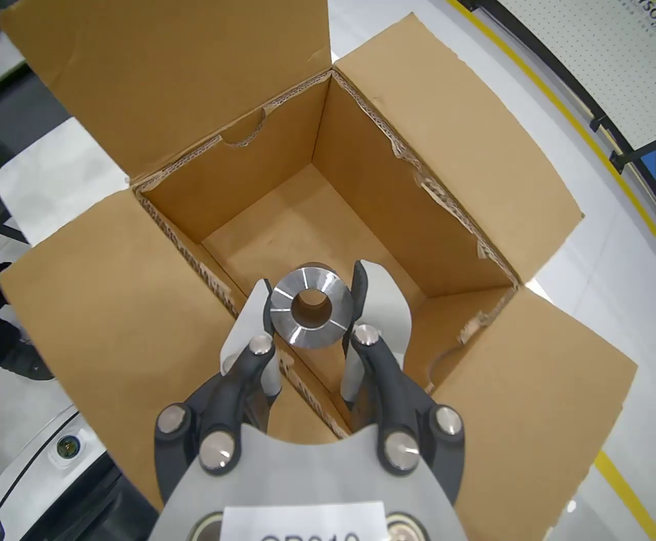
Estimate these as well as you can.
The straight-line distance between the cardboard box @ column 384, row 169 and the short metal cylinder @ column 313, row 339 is 24.6 cm.
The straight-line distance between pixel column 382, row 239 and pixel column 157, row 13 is 33.9 cm.
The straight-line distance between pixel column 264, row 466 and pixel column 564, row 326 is 29.1 cm.
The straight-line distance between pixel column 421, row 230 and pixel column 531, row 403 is 20.2 cm.
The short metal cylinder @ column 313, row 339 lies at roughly 11.1 cm from the camera.
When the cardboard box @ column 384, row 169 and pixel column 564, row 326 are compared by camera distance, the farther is the cardboard box @ column 384, row 169.
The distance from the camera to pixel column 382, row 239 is 39.1 cm.
